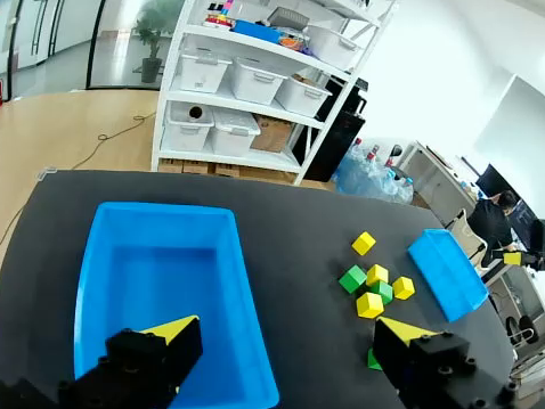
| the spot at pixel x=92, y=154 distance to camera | 1.356 m. |
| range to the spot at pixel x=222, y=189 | 0.433 m. |
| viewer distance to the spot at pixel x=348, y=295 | 0.351 m. |
